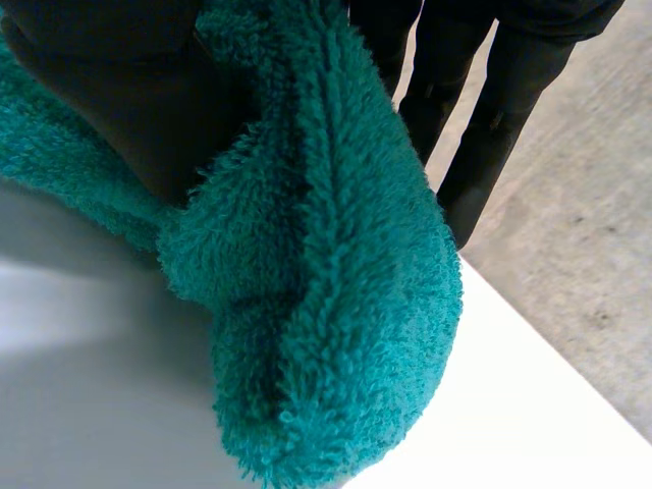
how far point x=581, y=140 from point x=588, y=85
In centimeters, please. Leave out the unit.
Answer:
7.8
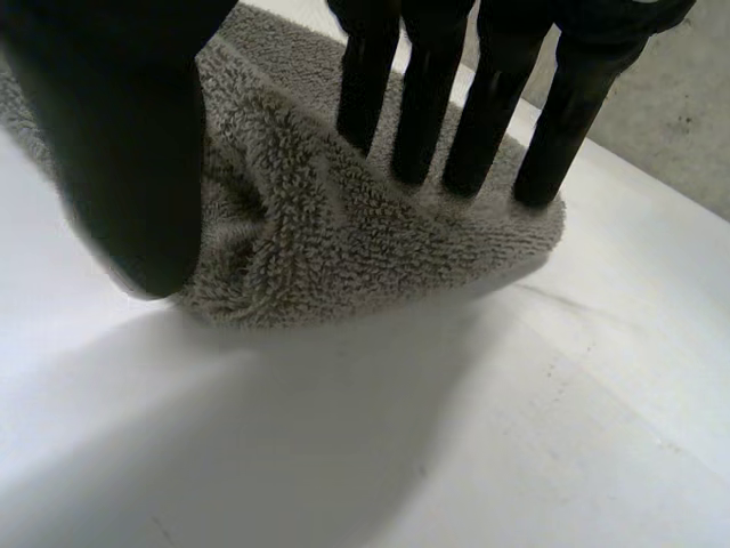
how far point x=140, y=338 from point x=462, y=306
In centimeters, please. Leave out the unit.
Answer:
12.5
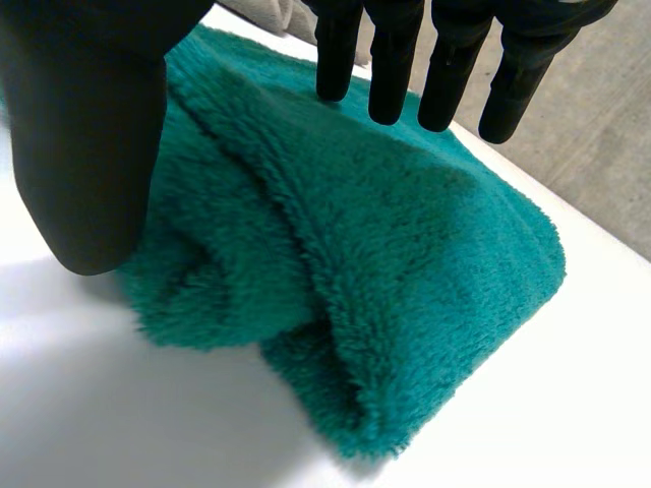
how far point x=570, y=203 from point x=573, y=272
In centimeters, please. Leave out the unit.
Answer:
40.9
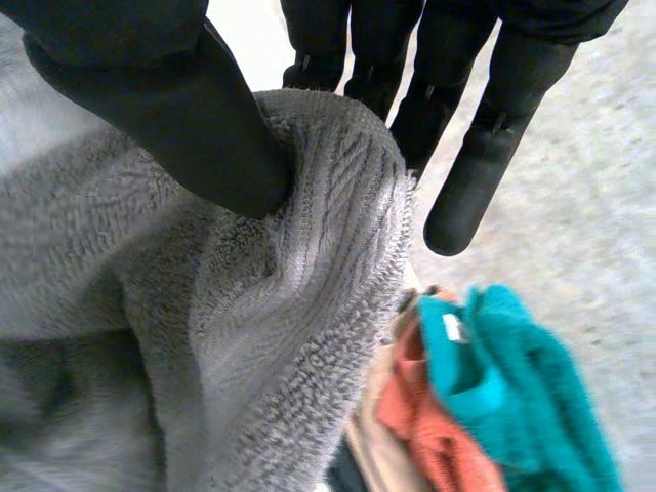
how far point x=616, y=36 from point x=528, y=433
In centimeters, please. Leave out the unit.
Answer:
54.3
